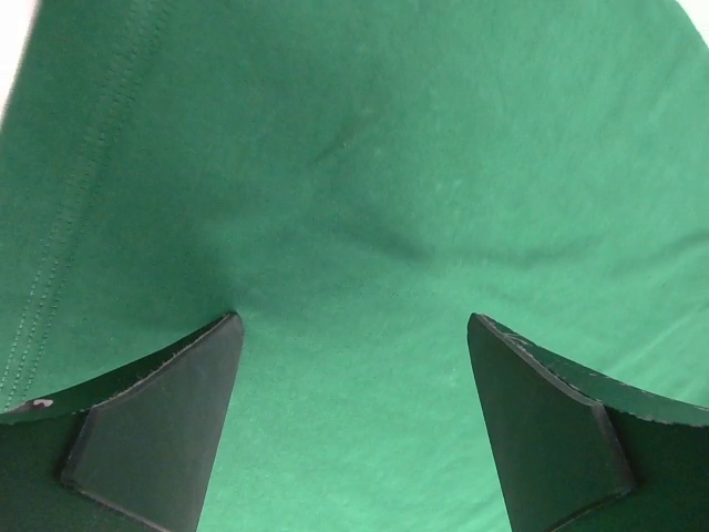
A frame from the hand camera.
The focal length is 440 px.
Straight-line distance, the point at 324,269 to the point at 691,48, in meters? 0.182 metres
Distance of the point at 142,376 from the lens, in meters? 0.091 metres
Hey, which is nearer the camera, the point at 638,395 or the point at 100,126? The point at 638,395
